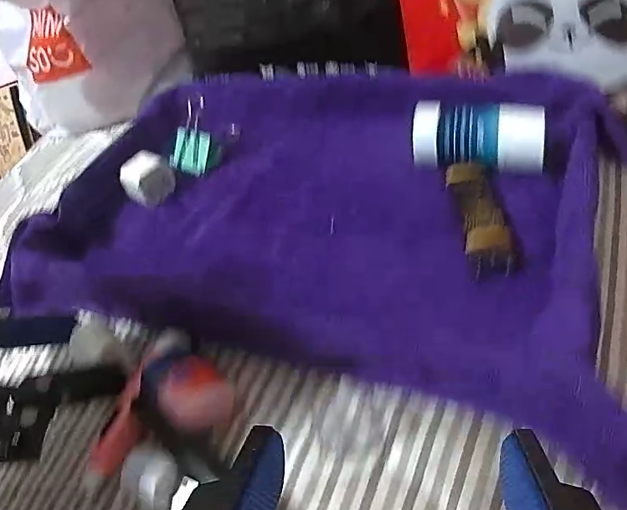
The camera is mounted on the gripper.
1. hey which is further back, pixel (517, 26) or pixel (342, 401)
Pixel (517, 26)
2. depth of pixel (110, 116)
Approximately 0.481m
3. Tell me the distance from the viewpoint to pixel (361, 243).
Approximately 0.271m
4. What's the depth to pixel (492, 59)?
Approximately 0.311m
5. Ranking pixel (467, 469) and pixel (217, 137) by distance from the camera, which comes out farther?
Pixel (217, 137)
